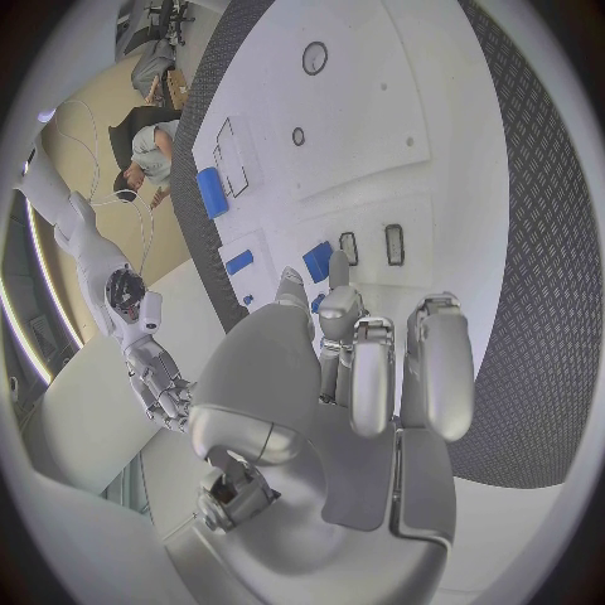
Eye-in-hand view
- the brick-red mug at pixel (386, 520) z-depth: not in the image
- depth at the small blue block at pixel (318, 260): 5in
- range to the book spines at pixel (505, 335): not in this picture
